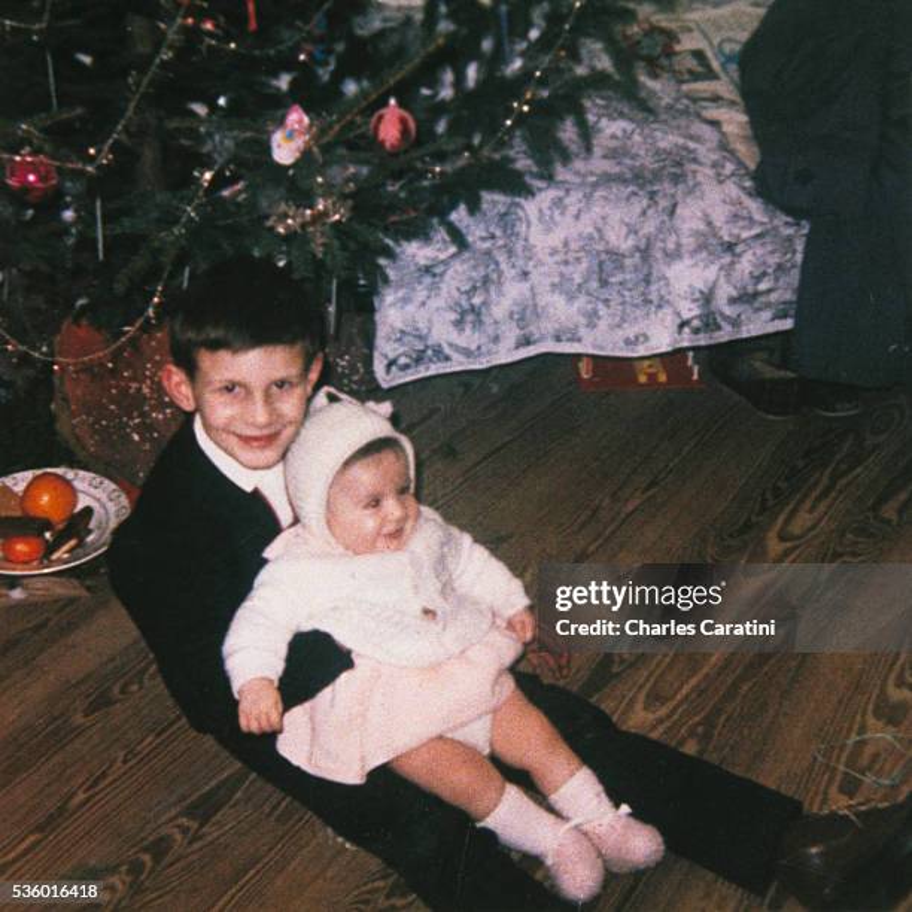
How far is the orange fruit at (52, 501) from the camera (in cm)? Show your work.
Edges: (24, 488), (76, 507)
True span ≈ 8.8 cm
Apparent span = √((76 - 24)² + (507 - 488)²) = 55 px
Focal length ≈ 1050 px
Depth = focal length × true span / apparent span = 1050 × 8.8 / 55 = 168.0 cm
